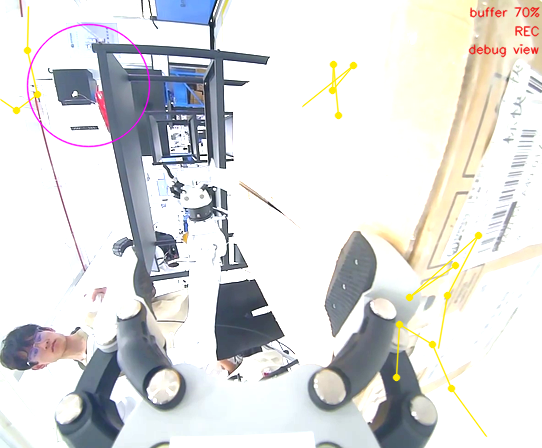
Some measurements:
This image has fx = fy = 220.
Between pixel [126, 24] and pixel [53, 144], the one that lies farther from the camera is pixel [53, 144].
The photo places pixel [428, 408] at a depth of 6.3 centimeters.
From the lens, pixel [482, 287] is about 12.2 centimeters away.
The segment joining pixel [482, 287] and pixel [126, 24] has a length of 445.8 centimeters.
